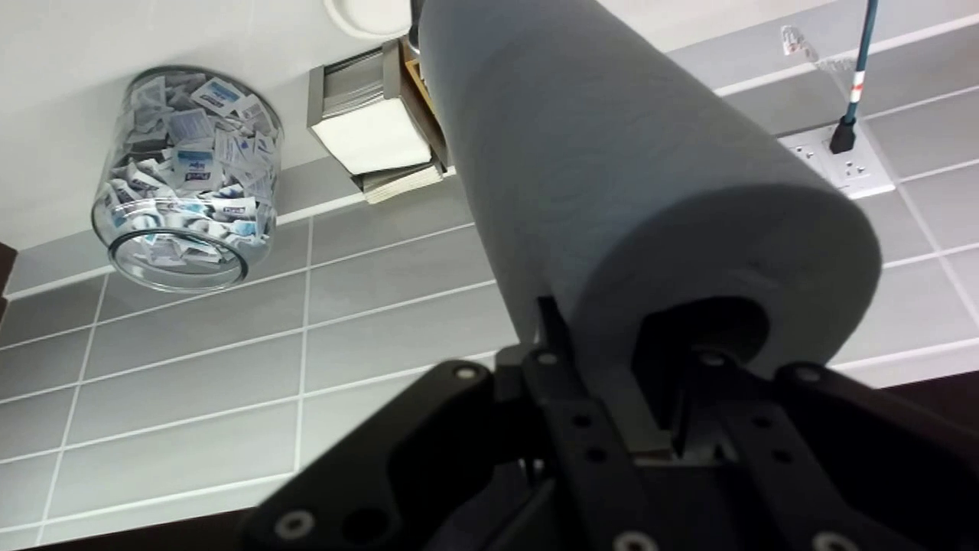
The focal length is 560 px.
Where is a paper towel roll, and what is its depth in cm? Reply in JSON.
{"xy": [651, 209], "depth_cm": 13.0}
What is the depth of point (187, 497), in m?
0.773
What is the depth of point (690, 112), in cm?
15.3
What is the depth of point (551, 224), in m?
0.154
